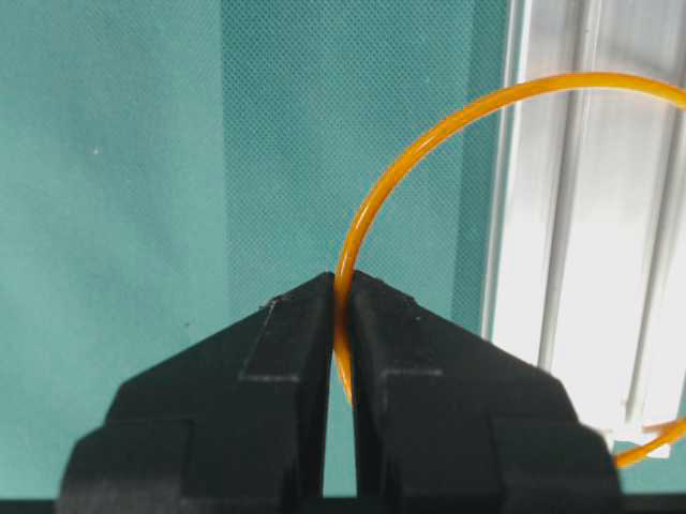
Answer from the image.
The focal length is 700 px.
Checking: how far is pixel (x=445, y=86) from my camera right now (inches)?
8.6 inches
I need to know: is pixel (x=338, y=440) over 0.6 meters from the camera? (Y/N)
N
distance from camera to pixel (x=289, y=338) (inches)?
4.0 inches
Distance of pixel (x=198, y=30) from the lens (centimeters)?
21.7 centimeters
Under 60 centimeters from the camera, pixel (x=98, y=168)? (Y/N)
Y
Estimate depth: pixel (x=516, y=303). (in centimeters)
22.7 centimeters
